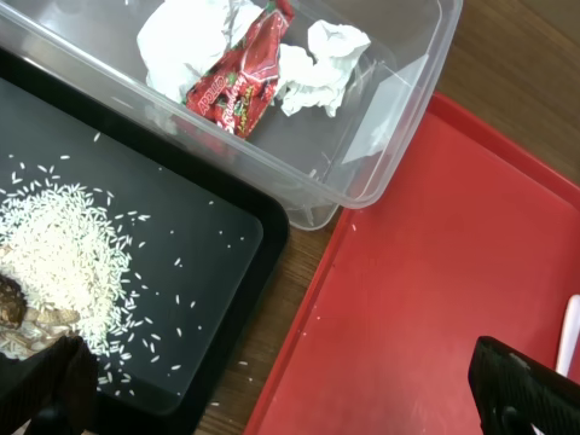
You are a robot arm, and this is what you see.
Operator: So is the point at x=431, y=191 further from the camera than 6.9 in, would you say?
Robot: yep
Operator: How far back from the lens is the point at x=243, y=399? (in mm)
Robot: The depth is 300 mm.
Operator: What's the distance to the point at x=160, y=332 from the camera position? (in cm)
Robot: Somewhere near 28.7 cm.
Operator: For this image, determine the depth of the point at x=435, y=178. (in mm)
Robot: 369 mm from the camera.
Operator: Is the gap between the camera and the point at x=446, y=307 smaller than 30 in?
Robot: yep
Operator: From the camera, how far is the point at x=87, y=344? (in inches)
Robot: Somewhere near 10.7 in.
